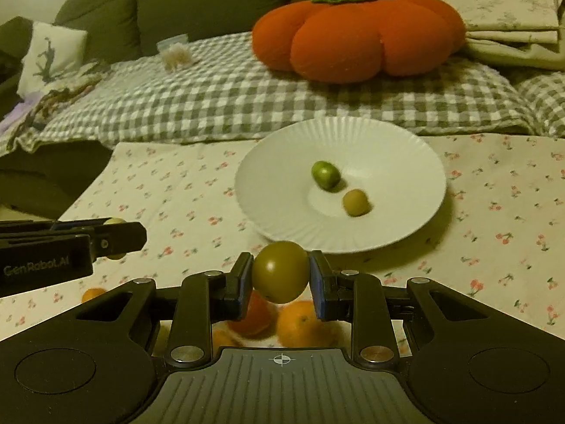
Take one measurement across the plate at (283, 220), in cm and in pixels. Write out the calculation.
Real size ≈ 20.5 cm
Edge pixels: (234, 187), (446, 183)
Size in pixels = sqrt((446 - 234)^2 + (187 - 183)^2) = 212 px
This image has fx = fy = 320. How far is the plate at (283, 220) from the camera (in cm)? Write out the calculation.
Distance from the camera = focal length * real size / size in pixels = 320 * 20.5 / 212 = 30.9 cm
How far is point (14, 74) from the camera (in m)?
1.07
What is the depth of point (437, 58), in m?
0.39
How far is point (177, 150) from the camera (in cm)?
49.7
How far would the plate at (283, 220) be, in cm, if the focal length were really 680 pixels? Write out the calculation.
Distance from the camera = focal length * real size / size in pixels = 680 * 20.5 / 212 = 65.8 cm
